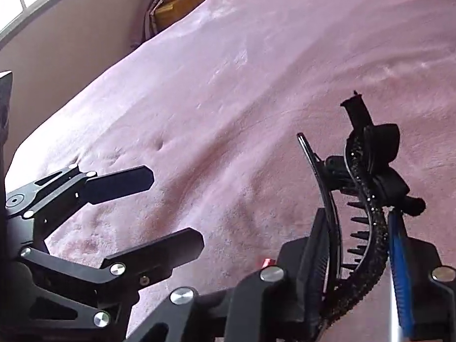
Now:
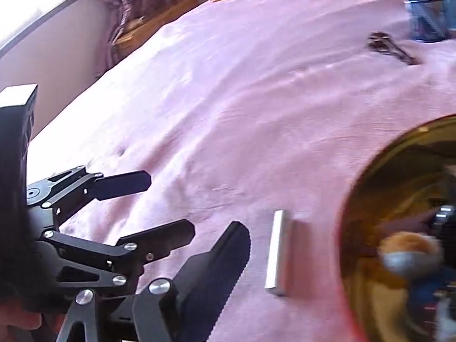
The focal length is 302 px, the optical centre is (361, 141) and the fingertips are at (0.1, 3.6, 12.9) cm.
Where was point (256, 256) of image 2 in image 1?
[368, 326]
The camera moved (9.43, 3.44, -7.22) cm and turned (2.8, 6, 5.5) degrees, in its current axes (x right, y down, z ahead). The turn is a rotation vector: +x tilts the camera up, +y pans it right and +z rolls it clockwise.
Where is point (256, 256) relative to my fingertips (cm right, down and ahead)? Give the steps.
Match in image 1: (368, 326)
Lens distortion: too large to triangulate
Depth ≈ 24.8 cm
Right of the camera ≈ -9.5 cm
Down from the camera ≈ 10.5 cm
Offset = (right, down, depth) - fingertips = (-9.5, 10.5, 24.8) - (0.1, 3.6, 12.9) = (-9.6, 6.9, 11.9) cm
Between the fingers? no
